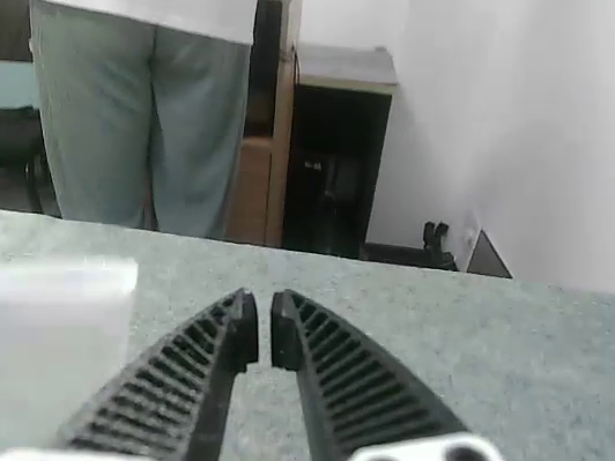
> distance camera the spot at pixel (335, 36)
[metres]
around 1.609 metres
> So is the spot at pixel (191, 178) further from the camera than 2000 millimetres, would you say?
no
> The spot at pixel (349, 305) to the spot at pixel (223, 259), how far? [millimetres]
around 142 millimetres
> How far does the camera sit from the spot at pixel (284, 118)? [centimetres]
around 125.0 centimetres
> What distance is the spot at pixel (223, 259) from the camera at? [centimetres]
around 55.3 centimetres
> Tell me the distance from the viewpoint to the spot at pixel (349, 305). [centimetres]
around 50.8 centimetres
